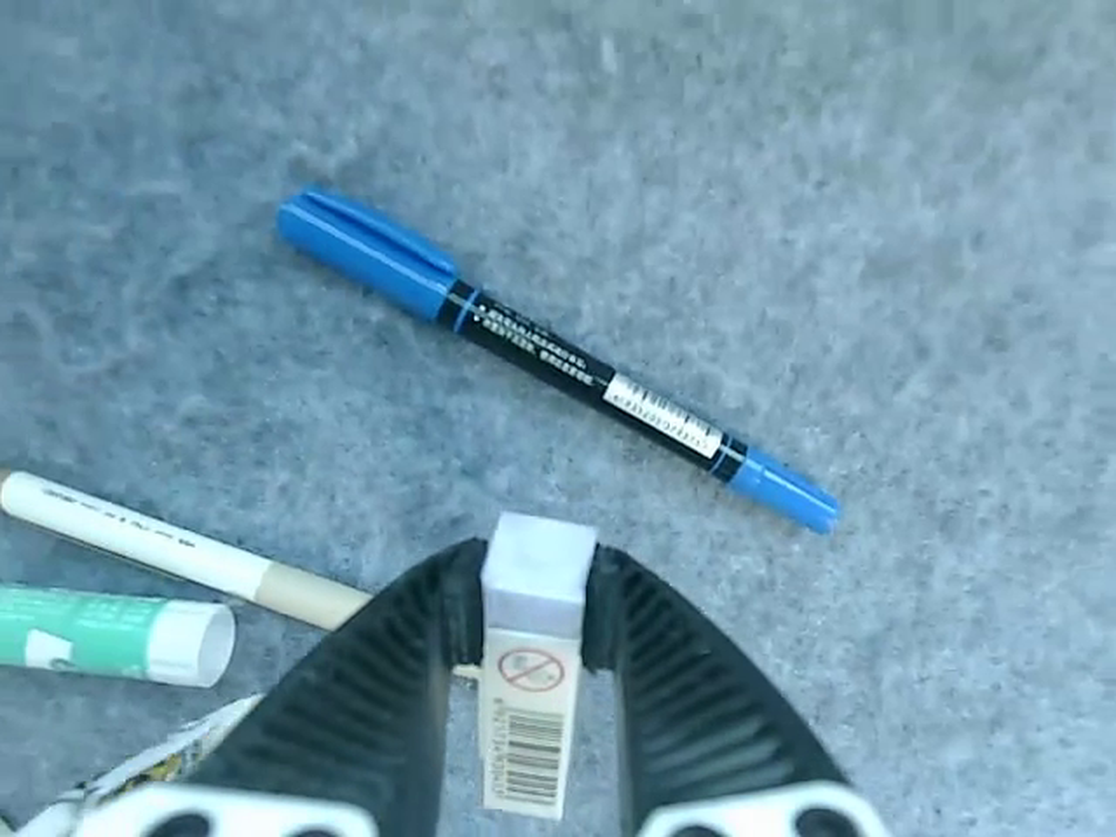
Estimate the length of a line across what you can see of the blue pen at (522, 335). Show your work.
True span ~ 14.2 cm
Opposite edges: (287, 202), (837, 514)
Span in the image = sqrt((837 - 287)**2 + (514 - 202)**2) = 632 px
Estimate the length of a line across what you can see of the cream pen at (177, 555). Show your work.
True span ~ 1.1 cm
Opposite edges: (171, 573), (186, 531)
Span in the image = sqrt((186 - 171)**2 + (573 - 531)**2) = 45 px
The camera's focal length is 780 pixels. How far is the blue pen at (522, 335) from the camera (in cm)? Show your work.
Distance = focal length * true span / span in the image = 780 * 14.2 / 632 = 17.5 cm
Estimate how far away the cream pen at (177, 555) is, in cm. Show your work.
Distance = focal length * true span / span in the image = 780 * 1.1 / 45 = 19.1 cm
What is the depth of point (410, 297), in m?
0.18
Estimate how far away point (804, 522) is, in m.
0.18
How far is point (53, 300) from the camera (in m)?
0.19
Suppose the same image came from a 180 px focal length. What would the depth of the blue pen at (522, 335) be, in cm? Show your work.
Distance = focal length * true span / span in the image = 180 * 14.2 / 632 = 4.0 cm
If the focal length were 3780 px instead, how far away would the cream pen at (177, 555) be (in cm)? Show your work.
Distance = focal length * true span / span in the image = 3780 * 1.1 / 45 = 92.4 cm
